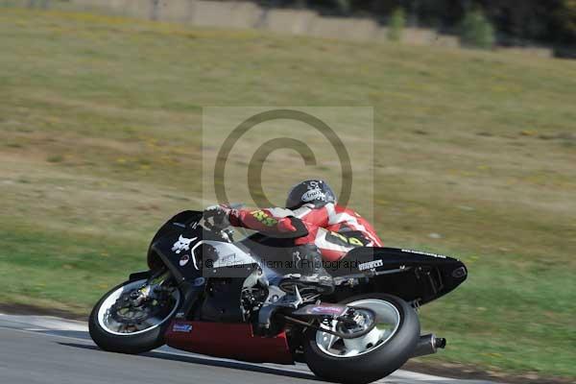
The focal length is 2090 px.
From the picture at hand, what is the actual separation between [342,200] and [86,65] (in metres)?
19.5

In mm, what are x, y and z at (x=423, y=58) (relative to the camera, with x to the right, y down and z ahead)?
(3710, -3658, 57094)

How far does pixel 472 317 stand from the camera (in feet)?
73.7

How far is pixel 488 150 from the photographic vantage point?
141ft

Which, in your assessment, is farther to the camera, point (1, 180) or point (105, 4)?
point (105, 4)

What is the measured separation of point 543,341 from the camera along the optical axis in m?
20.5

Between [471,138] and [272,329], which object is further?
[471,138]

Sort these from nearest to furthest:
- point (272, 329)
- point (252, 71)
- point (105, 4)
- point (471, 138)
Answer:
point (272, 329), point (471, 138), point (252, 71), point (105, 4)

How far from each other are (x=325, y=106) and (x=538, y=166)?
8.46 meters

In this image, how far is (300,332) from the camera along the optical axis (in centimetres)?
1564

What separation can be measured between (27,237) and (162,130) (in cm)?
1442

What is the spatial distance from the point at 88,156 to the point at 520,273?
12.7 metres

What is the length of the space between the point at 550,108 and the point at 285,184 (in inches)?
614

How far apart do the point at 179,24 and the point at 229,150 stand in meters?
26.4

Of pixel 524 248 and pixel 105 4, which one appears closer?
pixel 524 248

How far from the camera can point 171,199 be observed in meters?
32.7

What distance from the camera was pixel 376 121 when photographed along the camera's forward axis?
46250mm

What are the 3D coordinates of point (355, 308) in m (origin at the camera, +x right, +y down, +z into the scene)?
(0.49, 0.84, 15.12)

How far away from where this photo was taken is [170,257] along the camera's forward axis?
16.9 meters

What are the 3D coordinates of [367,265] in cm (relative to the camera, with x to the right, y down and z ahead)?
(59, 55, 1555)

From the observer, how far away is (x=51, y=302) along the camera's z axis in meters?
21.7

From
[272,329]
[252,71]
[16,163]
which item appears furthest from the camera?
[252,71]

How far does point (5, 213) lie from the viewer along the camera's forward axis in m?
30.4
